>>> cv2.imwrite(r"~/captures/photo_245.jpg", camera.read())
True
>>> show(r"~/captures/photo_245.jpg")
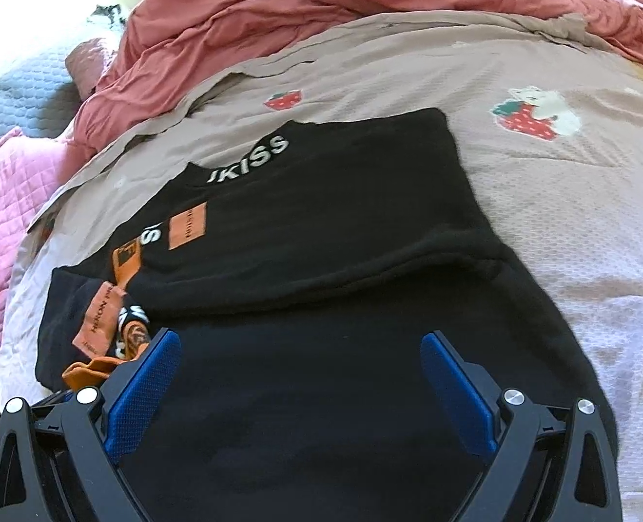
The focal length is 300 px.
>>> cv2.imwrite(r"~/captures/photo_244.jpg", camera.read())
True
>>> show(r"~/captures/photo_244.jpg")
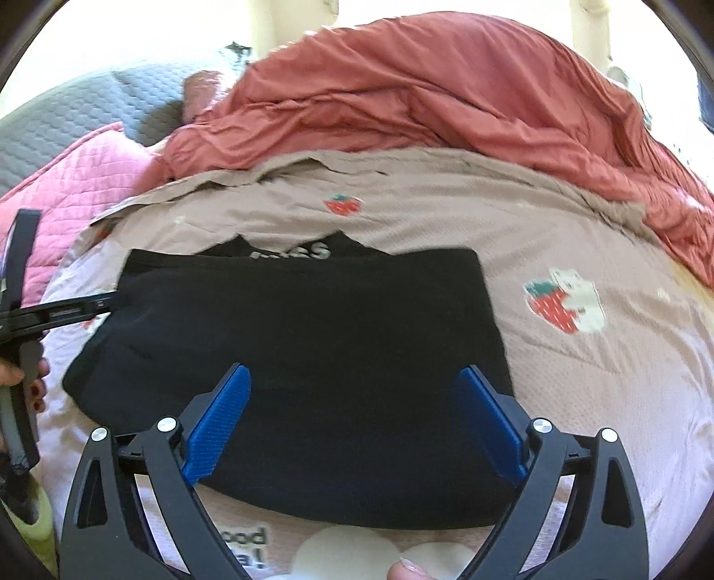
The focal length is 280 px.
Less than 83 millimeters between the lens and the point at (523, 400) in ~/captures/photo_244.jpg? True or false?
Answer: False.
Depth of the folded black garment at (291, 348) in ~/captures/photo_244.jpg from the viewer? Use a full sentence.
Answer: The folded black garment at (291, 348) in ~/captures/photo_244.jpg is at a depth of 193 millimeters.
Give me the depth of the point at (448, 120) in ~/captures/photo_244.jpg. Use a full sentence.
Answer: The camera is separated from the point at (448, 120) in ~/captures/photo_244.jpg by 408 millimeters.
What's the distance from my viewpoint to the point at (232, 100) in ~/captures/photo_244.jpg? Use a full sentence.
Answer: The range from the camera to the point at (232, 100) in ~/captures/photo_244.jpg is 524 millimeters.
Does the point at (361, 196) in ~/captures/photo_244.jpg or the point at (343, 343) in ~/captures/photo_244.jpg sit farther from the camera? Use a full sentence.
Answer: When the point at (361, 196) in ~/captures/photo_244.jpg and the point at (343, 343) in ~/captures/photo_244.jpg are compared by camera distance, the farther is the point at (361, 196) in ~/captures/photo_244.jpg.
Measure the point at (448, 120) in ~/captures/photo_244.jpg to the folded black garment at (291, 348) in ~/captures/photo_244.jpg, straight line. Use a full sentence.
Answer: The straight-line distance between the point at (448, 120) in ~/captures/photo_244.jpg and the folded black garment at (291, 348) in ~/captures/photo_244.jpg is 470 millimeters.
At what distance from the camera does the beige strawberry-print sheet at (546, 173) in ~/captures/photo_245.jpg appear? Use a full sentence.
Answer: The camera is separated from the beige strawberry-print sheet at (546, 173) in ~/captures/photo_245.jpg by 171 millimeters.
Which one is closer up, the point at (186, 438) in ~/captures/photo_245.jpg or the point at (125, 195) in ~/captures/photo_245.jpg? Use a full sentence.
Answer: The nearer to the camera, of the point at (186, 438) in ~/captures/photo_245.jpg and the point at (125, 195) in ~/captures/photo_245.jpg, is the point at (186, 438) in ~/captures/photo_245.jpg.
